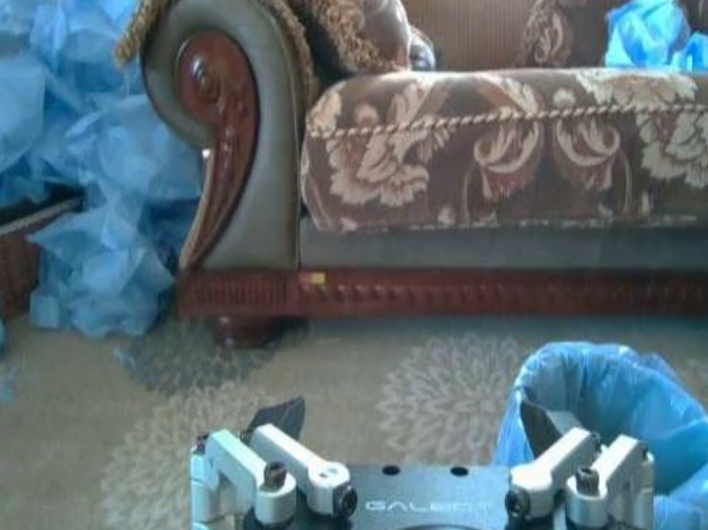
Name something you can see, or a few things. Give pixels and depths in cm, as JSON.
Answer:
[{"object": "trash bin", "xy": [692, 490], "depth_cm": 43.5}, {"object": "garbage bag", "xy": [671, 440], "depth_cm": 52.3}]

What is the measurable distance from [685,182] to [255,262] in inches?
35.01

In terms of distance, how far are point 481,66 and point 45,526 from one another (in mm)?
1500

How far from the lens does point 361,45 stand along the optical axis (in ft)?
3.16

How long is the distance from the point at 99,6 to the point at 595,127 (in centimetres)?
131.2

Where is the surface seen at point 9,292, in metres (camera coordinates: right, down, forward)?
(-0.847, 0.050, 1.218)

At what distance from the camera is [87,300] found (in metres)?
1.13

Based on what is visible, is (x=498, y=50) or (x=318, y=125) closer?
(x=318, y=125)

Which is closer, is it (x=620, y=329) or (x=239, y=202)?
(x=239, y=202)

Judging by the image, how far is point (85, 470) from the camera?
0.84 meters

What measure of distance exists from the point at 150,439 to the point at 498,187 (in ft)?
2.45

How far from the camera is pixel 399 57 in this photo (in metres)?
1.03

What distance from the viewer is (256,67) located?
0.92 meters

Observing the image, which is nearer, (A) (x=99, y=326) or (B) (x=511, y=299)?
(B) (x=511, y=299)

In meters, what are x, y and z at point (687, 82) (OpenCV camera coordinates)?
(0.672, -0.277, 0.881)

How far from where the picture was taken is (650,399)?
0.55m

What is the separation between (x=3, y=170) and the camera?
1199 millimetres

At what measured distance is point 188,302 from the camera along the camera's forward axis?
1057mm
